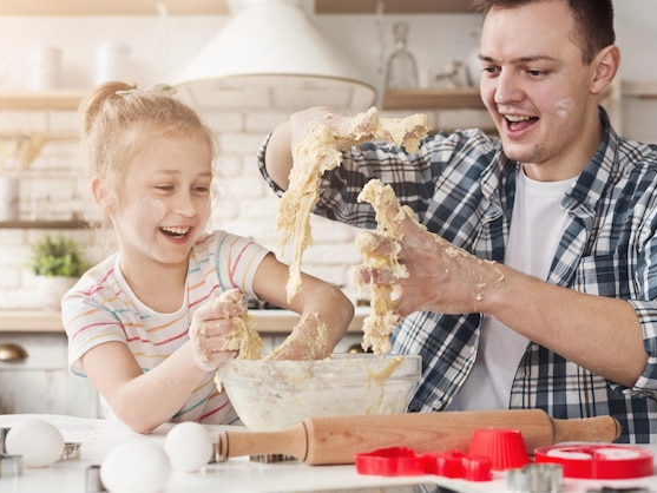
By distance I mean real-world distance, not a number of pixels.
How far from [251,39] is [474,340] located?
1.70 meters

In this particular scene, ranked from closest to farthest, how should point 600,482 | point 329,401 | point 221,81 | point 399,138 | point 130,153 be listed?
point 600,482
point 329,401
point 399,138
point 130,153
point 221,81

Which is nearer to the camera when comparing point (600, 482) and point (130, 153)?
point (600, 482)

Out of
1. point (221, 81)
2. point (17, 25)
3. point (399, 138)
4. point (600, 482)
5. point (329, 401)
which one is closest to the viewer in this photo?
point (600, 482)

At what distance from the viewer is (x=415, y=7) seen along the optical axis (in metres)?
3.63

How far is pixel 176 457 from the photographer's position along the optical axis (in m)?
0.88

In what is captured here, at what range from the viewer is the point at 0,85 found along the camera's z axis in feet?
12.1

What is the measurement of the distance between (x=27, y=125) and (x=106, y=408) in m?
2.51

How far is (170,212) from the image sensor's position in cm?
152

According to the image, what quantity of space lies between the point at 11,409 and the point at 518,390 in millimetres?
1909

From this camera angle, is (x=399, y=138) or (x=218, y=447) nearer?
(x=218, y=447)

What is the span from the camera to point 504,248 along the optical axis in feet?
5.62

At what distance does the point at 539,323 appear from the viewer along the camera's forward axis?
1289mm

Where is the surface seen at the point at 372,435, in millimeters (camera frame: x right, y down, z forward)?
(44, 192, 916)

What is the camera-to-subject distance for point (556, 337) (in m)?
1.30

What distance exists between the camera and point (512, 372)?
1.61 metres

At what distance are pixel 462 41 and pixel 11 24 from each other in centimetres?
187

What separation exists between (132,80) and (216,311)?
2.49ft

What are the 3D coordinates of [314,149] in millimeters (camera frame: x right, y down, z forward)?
(-19, -132, 1228)

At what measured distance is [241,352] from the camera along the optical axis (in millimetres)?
1117

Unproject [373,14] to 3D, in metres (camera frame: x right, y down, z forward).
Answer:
(0.18, -0.95, 3.68)

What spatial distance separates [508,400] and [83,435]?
0.77 m

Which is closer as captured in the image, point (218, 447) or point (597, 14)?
point (218, 447)
